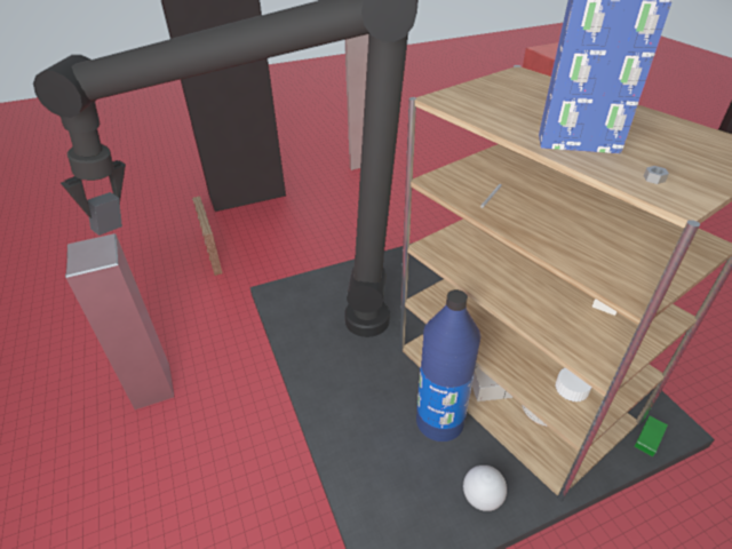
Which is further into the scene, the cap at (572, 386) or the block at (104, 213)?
the block
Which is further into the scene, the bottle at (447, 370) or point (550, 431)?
point (550, 431)
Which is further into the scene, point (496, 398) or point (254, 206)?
point (254, 206)
